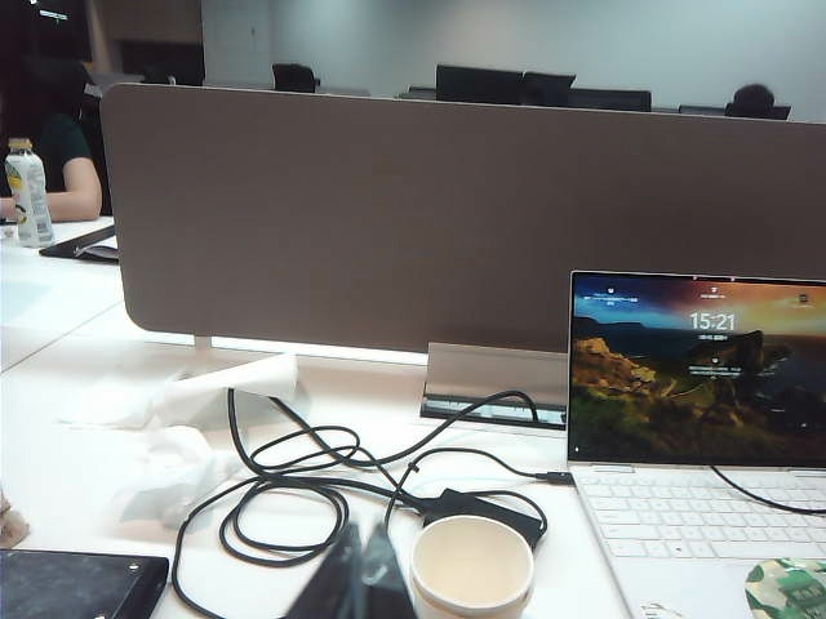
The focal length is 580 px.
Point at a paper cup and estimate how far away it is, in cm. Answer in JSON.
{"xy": [471, 568], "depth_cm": 36.9}
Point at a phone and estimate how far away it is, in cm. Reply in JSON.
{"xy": [76, 586], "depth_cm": 39.8}
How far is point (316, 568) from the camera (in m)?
0.46
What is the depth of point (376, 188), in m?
0.72
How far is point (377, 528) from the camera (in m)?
0.50
